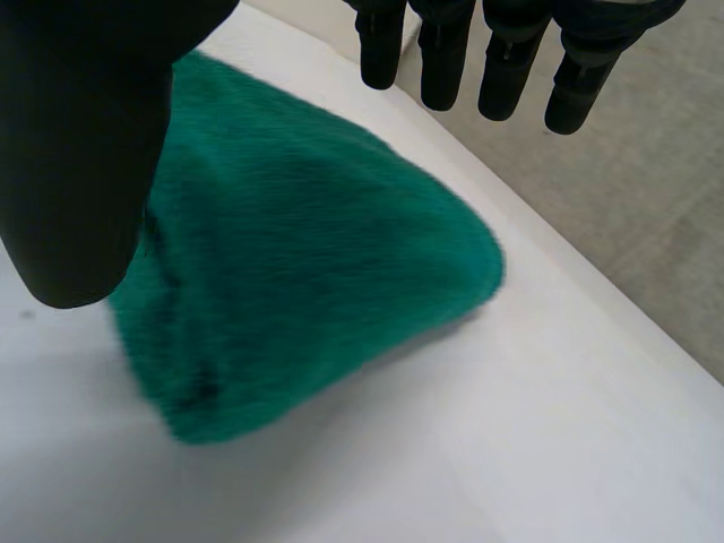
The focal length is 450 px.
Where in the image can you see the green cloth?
(307,294)

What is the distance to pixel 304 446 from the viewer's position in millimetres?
158

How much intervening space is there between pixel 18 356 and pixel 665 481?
13.52 inches

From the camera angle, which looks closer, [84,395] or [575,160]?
[84,395]

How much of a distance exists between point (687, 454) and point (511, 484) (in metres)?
0.22

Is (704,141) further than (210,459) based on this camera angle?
Yes

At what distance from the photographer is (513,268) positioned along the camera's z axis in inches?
16.28

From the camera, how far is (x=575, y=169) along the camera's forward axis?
2.198ft

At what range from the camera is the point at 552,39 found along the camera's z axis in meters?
0.69

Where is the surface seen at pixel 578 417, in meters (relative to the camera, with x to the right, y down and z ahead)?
(0.137, 0.093, 0.274)

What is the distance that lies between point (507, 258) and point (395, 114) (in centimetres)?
32.7

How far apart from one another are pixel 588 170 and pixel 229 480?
0.68 metres

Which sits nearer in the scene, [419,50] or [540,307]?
[540,307]

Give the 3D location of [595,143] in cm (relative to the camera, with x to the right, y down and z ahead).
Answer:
(34.9, -18.3, 65.0)

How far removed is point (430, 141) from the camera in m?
0.65

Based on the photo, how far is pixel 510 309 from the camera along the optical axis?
340 millimetres

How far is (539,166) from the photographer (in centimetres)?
70.8

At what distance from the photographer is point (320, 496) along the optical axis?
147 mm
